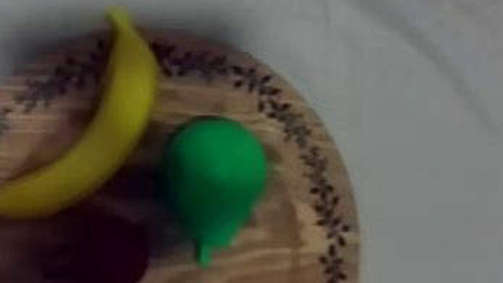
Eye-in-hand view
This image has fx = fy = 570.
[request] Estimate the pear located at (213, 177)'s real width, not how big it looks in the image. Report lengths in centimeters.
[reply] My estimate is 6.6cm.
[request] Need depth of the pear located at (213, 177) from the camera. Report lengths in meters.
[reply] That's 0.336m.
